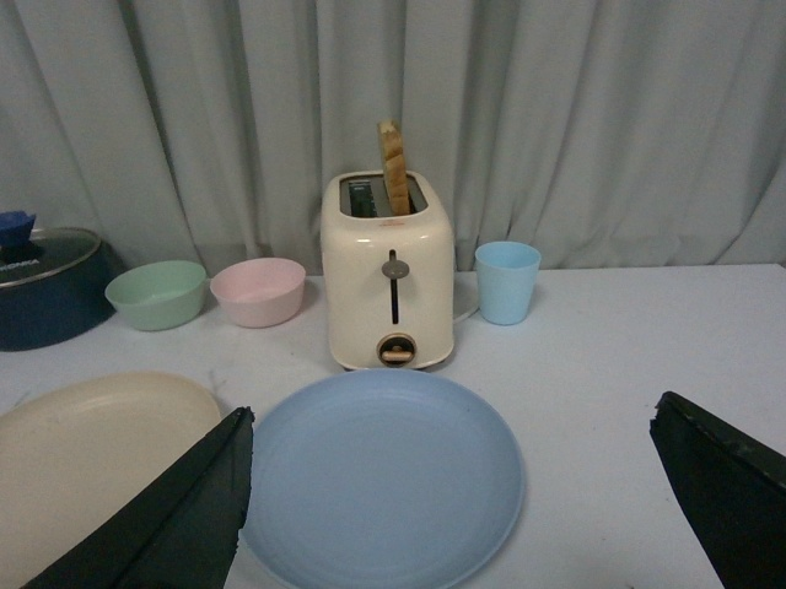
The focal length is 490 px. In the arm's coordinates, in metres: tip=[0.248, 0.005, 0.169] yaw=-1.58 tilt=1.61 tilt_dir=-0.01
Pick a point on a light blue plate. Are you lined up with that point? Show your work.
Light blue plate: at (381, 477)
Where the gripper would land if it went straight down: below the image
Gap right in the image ≈ -0.026 m
Gap up in the image ≈ 0.213 m
Image right, in the arm's axes = (cos(yaw), sin(yaw)) = (cos(-1.58), sin(-1.58)) = (-0.009, -1.000)
Image up, in the arm's axes = (-sin(yaw), cos(yaw)) = (1.000, -0.009)
Move = gap right * image right + gap up * image up = -0.026 * (-0.009, -1.000) + 0.213 * (1.000, -0.009) = (0.213, 0.024) m
Target = tip + move = (0.248, 0.005) + (0.213, 0.024) = (0.461, 0.029) m
Distance to move = sqrt(0.213^2 + 0.024^2) = 0.214 m
Lined up (within 0.02 m)? 0.214 >= 0.02, so no
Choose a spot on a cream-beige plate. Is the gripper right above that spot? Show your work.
Cream-beige plate: at (85, 473)
Where the gripper would land if it went straight down: below the image
Gap right in the image ≈ -0.281 m
Gap up in the image ≈ 0.221 m
Image right, in the arm's axes = (cos(yaw), sin(yaw)) = (cos(-1.58), sin(-1.58)) = (-0.009, -1.000)
Image up, in the arm's axes = (-sin(yaw), cos(yaw)) = (1.000, -0.009)
Move = gap right * image right + gap up * image up = -0.281 * (-0.009, -1.000) + 0.221 * (1.000, -0.009) = (0.224, 0.279) m
Target = tip + move = (0.248, 0.005) + (0.224, 0.279) = (0.472, 0.284) m
Distance to move = sqrt(0.224^2 + 0.279^2) = 0.358 m
Lined up (within 0.02 m)? 0.358 >= 0.02, so no
